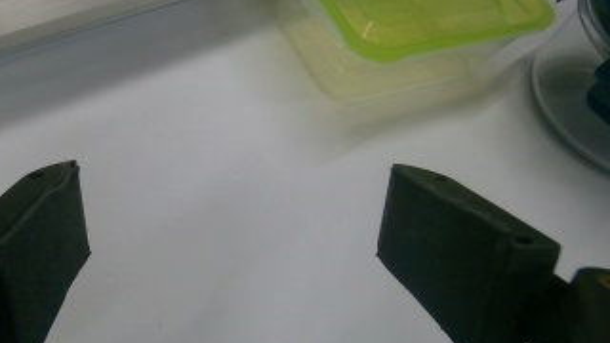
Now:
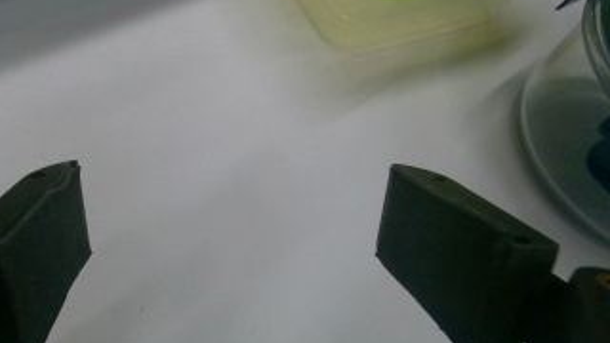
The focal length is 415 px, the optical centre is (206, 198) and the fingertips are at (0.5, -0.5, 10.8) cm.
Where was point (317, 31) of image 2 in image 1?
[315, 82]
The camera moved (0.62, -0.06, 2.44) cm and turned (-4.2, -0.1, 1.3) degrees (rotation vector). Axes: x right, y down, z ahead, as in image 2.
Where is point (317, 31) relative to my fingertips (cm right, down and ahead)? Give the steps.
Same point in image 1: (315, 82)
Lens distortion: small
Without the rotation = (315, 82) rotated by (4.2, 0.1, -1.3) degrees = (315, 46)
Disparity in y = 46 - 31 = 15 px
Pixels from centre = 46 - 198 = -152 px
Depth = (focal length * move down - pixels from centre * move ahead) / disparity = (415 * (-0.06) - (-152) * 2.44) / 15 = (-24.9 - (-370.88)) / 15 = 345.98 / 15 = 23.1 cm
Right of the camera = (x - centre x) * depth / focal length = (317 - 206) * 23.1 / 415 = 6.2 cm
Down from the camera = (y - centre y) * depth / focal length = (31 - 198) * 23.1 / 415 = -9.3 cm
Offset = (right, down, depth) - fingertips = (6.2, -9.3, 23.1) - (0.5, -0.5, 10.8) = (5.7, -8.8, 12.3) cm
Between the fingers? no
